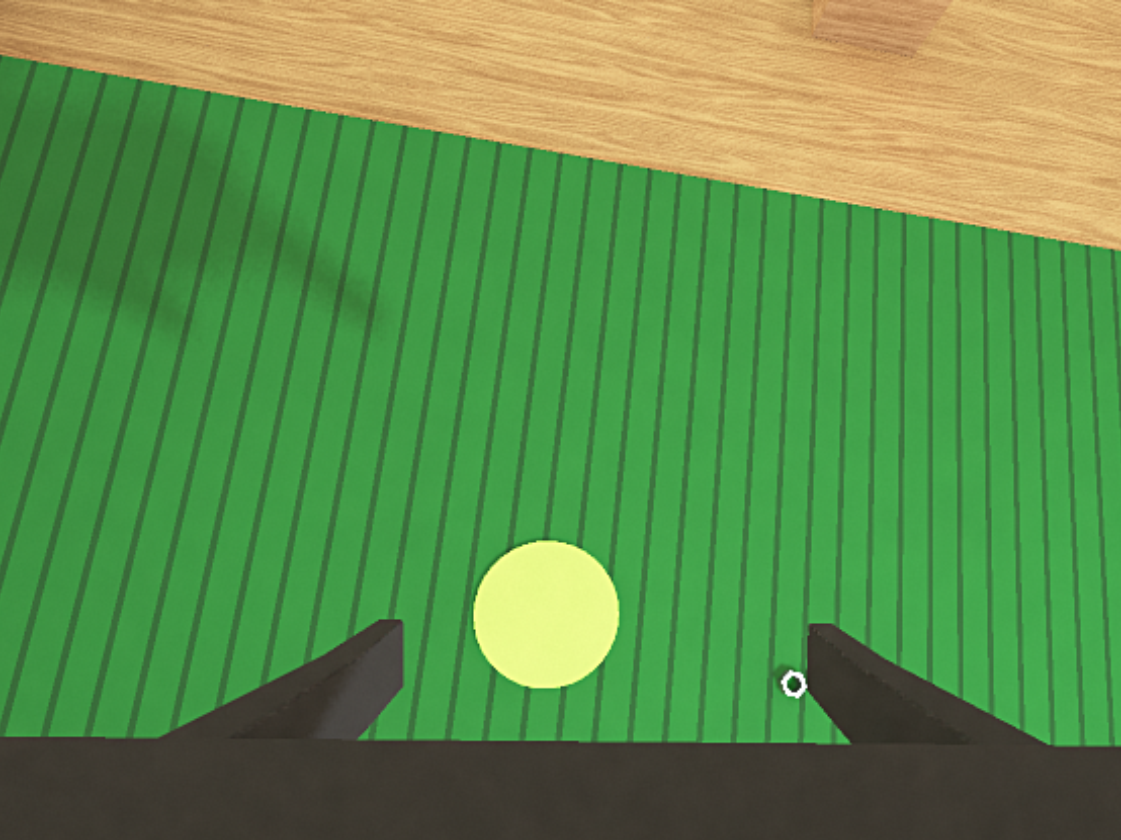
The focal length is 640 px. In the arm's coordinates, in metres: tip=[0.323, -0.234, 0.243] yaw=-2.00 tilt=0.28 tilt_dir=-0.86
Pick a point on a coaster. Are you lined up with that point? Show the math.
Coaster: at (545, 614)
Going straight down, the gripper lands at: (555, 622)
Offset right in the picture ≈ -0.007 m
Offset up in the picture ≈ 0.006 m
Picture right, in the arm's axes = (cos(yaw), sin(yaw)) = (cos(-2.00), sin(-2.00)) = (-0.416, -0.909)
Picture up, in the arm's axes = (-sin(yaw), cos(yaw)) = (0.909, -0.416)
Move = offset right · picture right + offset up · picture up = -0.007 · (-0.416, -0.909) + 0.006 · (0.909, -0.416) = (0.008, 0.004) m
Target = tip + move = (0.323, -0.234) + (0.008, 0.004) = (0.331, -0.230) m
Distance to move = √(0.008² + 0.004²) = 0.009 m
Lined up (within 0.02 m)? 0.009 < 0.02, so yes
